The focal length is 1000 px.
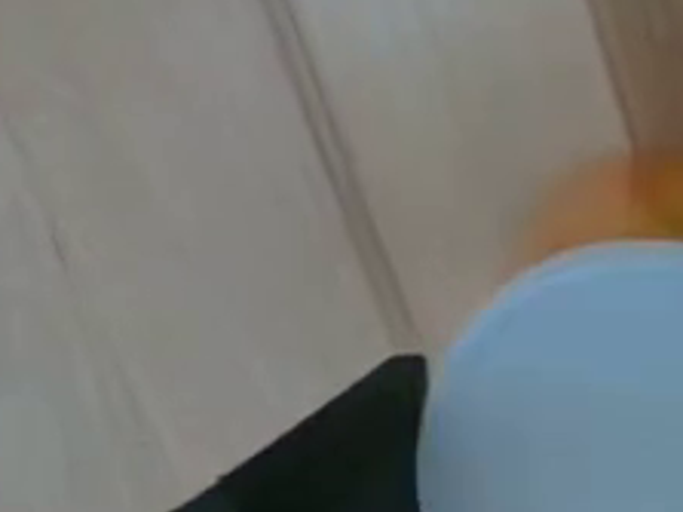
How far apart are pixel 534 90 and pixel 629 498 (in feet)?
0.24

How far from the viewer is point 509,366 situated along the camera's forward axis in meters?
0.09

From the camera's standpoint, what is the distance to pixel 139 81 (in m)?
0.16

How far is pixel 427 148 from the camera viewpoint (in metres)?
0.15

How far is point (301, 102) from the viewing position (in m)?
0.16

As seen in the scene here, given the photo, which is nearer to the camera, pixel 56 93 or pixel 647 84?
pixel 647 84

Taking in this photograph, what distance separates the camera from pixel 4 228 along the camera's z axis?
0.18 metres

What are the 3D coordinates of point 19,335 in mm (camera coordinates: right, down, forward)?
(-53, 13, 184)

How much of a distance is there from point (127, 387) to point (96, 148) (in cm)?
4.2

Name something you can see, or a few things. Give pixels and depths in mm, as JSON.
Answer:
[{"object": "amber bottle", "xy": [647, 452], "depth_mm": 89}]

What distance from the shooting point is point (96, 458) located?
188 millimetres

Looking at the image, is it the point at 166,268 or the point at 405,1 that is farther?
the point at 166,268

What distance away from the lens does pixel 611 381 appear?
89 millimetres

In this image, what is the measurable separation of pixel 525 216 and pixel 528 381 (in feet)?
0.21

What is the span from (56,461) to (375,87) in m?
0.09

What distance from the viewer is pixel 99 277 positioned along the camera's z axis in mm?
176

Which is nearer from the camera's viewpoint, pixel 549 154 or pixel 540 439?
pixel 540 439

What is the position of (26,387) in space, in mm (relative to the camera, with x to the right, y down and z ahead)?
(-53, 23, 187)
